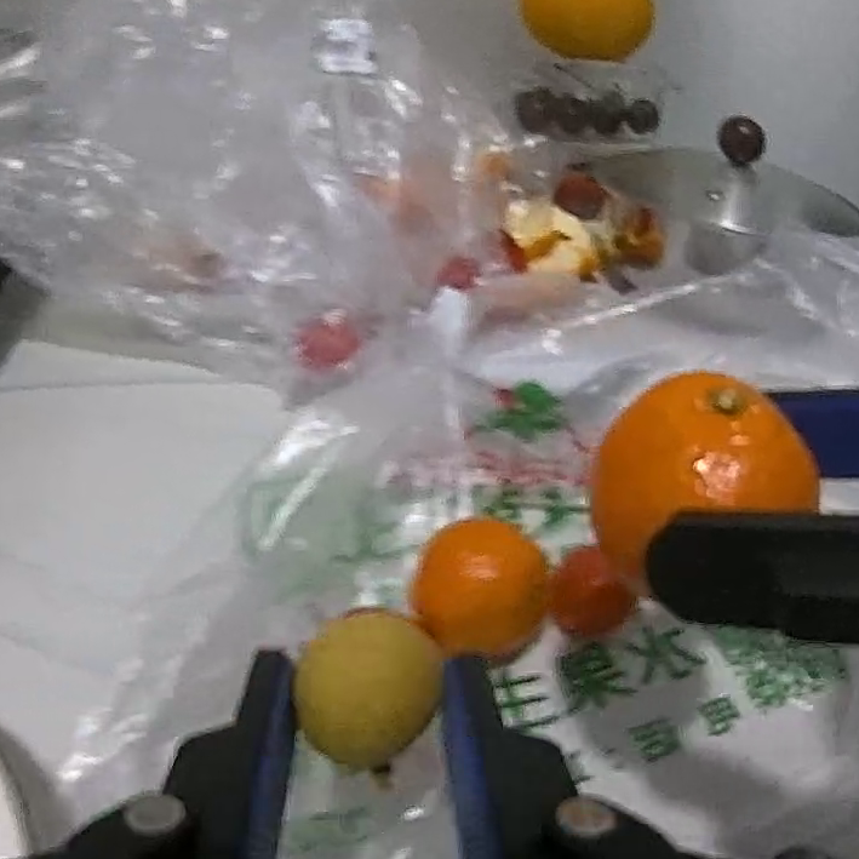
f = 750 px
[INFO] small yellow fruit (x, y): (367, 705)
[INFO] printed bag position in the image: (623, 680)
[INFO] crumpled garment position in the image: not found
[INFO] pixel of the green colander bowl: green colander bowl not visible
